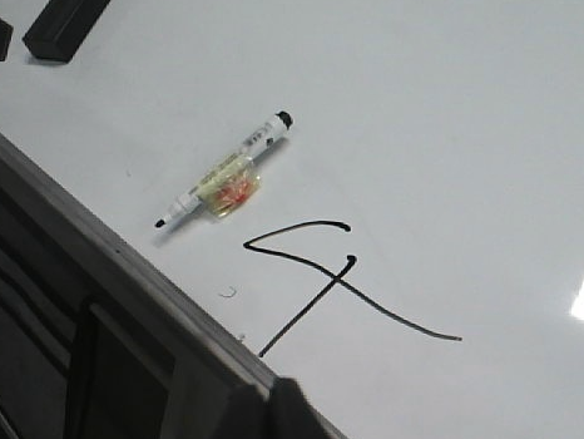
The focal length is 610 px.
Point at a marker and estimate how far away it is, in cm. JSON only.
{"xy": [231, 181], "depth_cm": 46.1}
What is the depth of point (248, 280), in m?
0.434
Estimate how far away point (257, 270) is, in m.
0.436
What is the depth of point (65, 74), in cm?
62.0
